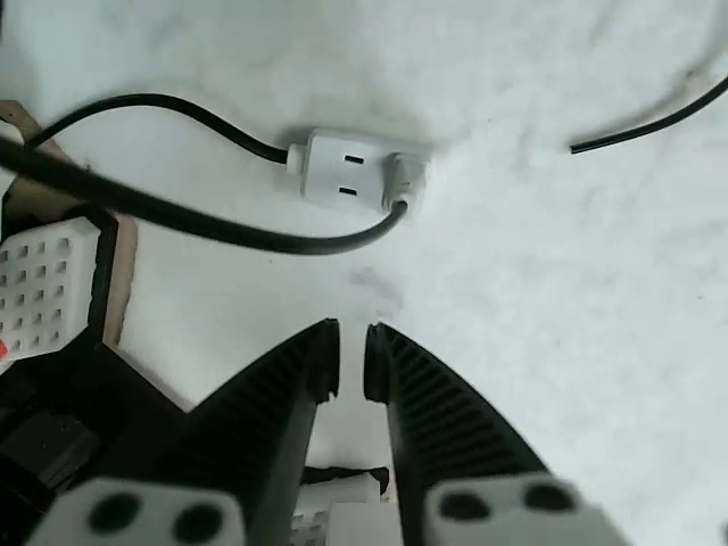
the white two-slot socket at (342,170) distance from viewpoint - 8.1 inches.
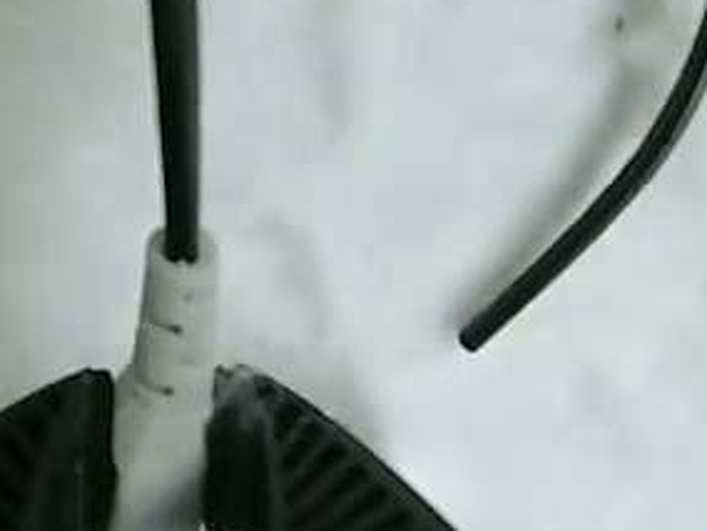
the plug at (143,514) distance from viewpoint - 5.0 inches.
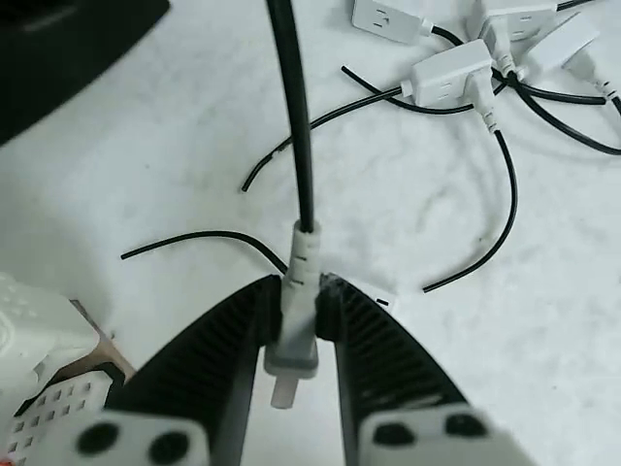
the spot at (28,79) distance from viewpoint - 5.5 inches.
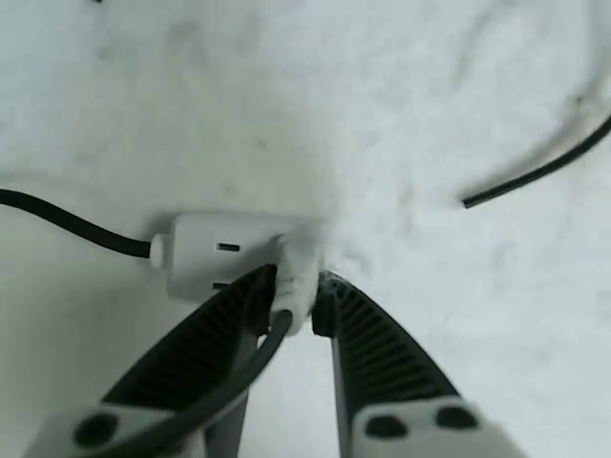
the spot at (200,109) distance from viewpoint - 4.9 inches.
